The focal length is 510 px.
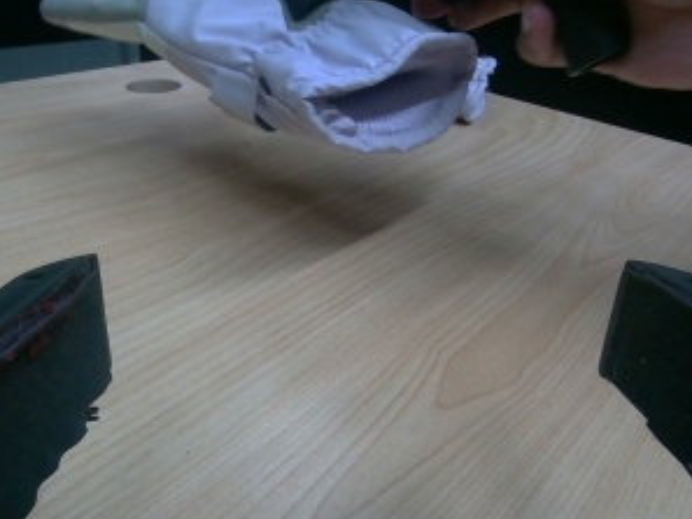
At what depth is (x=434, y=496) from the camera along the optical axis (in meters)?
0.143

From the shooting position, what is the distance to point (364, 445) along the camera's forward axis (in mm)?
155

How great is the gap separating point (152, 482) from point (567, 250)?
0.219 metres

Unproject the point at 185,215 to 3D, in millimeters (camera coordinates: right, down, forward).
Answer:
(-85, -23, 261)

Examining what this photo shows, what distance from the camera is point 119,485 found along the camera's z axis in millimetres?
135

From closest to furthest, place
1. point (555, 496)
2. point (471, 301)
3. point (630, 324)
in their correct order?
point (630, 324)
point (555, 496)
point (471, 301)

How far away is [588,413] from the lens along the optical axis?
0.175 meters

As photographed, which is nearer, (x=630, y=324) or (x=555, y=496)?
(x=630, y=324)

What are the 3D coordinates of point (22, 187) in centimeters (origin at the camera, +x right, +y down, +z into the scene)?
(-18.3, -4.1, 27.1)

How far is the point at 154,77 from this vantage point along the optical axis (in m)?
0.476

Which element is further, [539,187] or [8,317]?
[539,187]

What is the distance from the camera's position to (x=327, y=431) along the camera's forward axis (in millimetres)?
158

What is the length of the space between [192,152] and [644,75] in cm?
25.4

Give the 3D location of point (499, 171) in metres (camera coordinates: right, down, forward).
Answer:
(0.101, -0.059, 0.344)

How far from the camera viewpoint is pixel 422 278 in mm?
234

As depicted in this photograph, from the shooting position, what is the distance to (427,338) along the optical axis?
19.8 cm

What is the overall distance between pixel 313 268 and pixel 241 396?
0.263 feet

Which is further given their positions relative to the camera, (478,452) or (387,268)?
(387,268)

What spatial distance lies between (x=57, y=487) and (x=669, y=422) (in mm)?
143

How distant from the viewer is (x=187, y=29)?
240mm

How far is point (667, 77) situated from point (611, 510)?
0.153 m

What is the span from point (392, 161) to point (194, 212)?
0.143 m

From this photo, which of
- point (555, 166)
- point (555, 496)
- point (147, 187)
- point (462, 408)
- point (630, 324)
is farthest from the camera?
point (555, 166)
